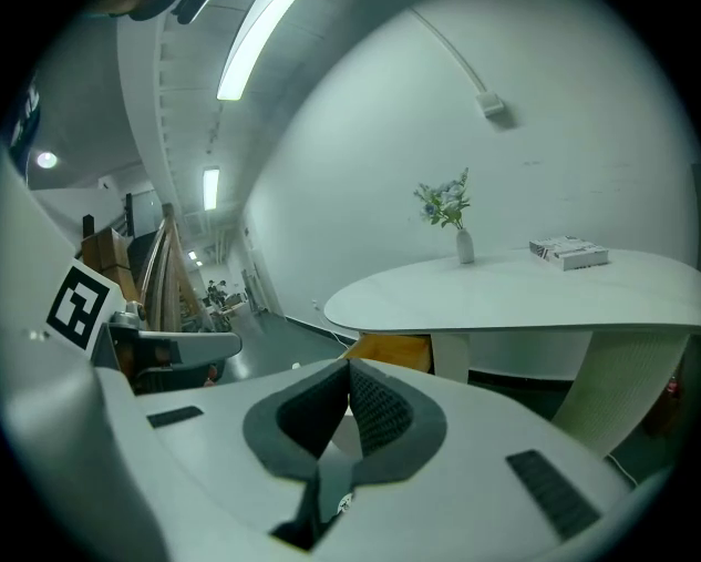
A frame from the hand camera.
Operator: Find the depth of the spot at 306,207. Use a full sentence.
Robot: In this image, the depth of the spot at 306,207 is roughly 136 cm.
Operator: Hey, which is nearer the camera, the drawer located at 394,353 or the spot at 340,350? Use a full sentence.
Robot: Checking the drawer located at 394,353 against the spot at 340,350, the one with less depth is the drawer located at 394,353.
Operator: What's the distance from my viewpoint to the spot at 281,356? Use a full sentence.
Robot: Along the camera's viewing axis, the spot at 281,356 is 175 cm out.
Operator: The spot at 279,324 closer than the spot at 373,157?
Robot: No.
